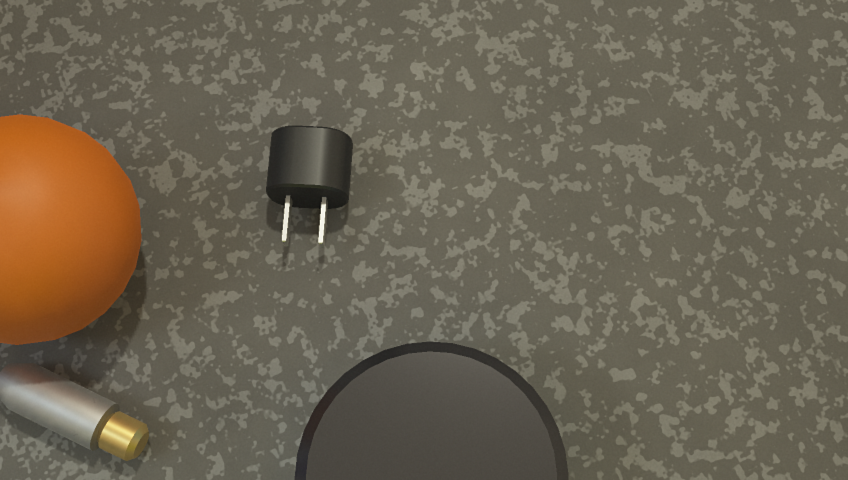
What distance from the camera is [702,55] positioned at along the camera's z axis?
1.345 feet

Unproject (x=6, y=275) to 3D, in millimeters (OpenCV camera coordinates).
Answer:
(-125, 11, 324)

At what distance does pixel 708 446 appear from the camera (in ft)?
1.210

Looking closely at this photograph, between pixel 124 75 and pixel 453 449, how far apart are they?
0.192 meters

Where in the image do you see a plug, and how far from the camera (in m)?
(71, 410), 0.357 m

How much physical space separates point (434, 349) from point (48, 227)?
0.406 feet

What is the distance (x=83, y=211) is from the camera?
0.333m

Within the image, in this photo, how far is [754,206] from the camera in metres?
0.393

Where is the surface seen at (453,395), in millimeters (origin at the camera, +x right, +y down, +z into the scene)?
(9, 49, 340)

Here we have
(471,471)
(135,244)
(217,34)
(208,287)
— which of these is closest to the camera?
(471,471)

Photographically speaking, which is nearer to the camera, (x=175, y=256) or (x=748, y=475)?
(x=748, y=475)

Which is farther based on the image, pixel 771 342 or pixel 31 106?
pixel 31 106

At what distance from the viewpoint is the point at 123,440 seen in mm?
356

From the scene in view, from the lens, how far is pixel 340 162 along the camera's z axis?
377 millimetres

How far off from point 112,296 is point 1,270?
0.040 meters

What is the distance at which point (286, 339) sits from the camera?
1.250 ft

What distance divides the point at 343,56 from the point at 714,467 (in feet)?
0.657

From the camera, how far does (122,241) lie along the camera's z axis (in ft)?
1.136
